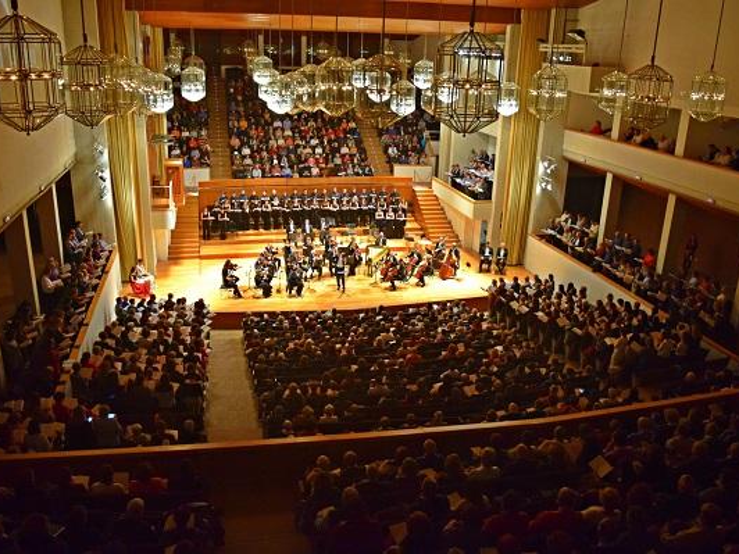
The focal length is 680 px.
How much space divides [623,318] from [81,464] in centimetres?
901

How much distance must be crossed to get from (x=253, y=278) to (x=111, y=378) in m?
8.52

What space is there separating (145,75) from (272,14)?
587 cm

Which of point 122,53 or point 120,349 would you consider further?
point 122,53

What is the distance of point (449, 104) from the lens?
241 inches

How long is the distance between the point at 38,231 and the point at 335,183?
8.72 metres

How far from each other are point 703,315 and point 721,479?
726 centimetres

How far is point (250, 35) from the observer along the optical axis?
2728 cm

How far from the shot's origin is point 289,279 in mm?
15218

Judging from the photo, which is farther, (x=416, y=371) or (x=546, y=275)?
(x=546, y=275)

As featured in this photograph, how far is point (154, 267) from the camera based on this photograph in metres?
16.4

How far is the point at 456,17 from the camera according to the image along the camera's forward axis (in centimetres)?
1609

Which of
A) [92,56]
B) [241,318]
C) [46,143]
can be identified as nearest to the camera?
[92,56]

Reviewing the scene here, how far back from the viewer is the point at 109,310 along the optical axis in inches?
524

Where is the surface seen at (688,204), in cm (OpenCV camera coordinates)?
(684, -155, 1479)

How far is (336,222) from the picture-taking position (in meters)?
20.1

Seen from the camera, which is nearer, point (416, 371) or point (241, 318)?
point (416, 371)

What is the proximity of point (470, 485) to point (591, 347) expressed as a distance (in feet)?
20.1

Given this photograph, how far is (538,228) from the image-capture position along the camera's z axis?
18.1 meters

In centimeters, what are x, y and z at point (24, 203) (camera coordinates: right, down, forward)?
(-501, -107, 975)

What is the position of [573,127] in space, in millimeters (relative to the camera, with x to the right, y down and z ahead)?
(5168, -3813, 17446)

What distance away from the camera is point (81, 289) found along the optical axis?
1172 centimetres

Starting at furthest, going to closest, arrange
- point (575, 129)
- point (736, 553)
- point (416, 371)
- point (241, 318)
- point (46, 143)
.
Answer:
point (575, 129) > point (241, 318) > point (46, 143) > point (416, 371) > point (736, 553)
